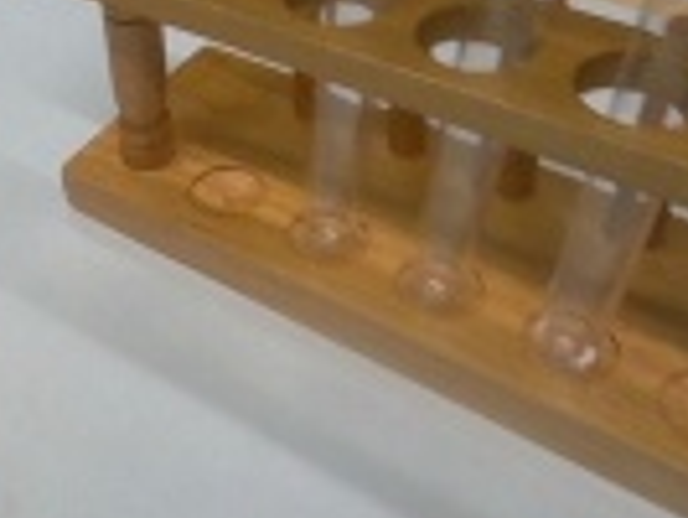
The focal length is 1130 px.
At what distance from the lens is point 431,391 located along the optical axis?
269mm

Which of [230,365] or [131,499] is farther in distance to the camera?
[230,365]

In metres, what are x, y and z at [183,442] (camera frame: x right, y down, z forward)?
(-0.037, 0.041, 0.256)

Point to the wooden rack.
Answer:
(566, 199)

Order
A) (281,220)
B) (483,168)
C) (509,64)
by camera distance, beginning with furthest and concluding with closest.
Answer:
(281,220) → (483,168) → (509,64)

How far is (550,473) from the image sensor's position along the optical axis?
0.838 feet

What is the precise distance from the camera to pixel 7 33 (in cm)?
36.7

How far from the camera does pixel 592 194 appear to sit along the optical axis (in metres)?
0.233

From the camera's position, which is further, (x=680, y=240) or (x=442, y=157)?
(x=680, y=240)

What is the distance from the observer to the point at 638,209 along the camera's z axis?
0.227 m

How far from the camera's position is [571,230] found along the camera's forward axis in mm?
241

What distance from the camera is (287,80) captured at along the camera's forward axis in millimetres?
324

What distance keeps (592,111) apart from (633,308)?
7.6 centimetres

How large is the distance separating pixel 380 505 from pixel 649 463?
0.175ft

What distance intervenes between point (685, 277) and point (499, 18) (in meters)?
0.093

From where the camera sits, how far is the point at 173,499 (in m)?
0.247

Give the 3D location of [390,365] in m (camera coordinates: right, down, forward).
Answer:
(0.009, 0.024, 0.271)

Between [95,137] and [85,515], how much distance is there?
110mm
